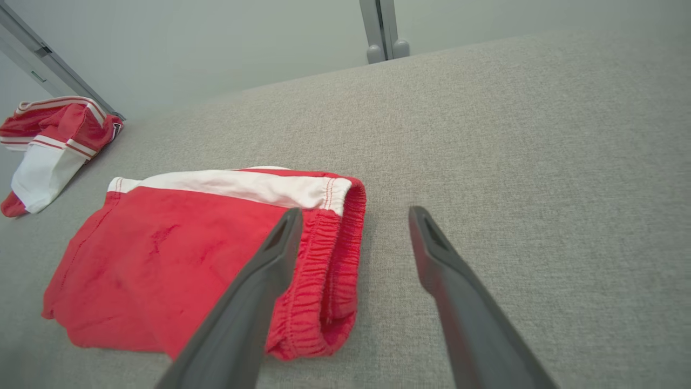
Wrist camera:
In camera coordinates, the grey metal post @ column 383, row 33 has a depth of 67.1 cm.
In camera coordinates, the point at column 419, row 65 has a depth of 33.1 cm.
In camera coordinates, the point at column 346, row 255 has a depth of 17.6 cm.
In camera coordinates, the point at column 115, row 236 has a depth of 24.4 cm.
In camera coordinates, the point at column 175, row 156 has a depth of 34.4 cm.
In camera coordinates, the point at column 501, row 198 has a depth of 19.2 cm.
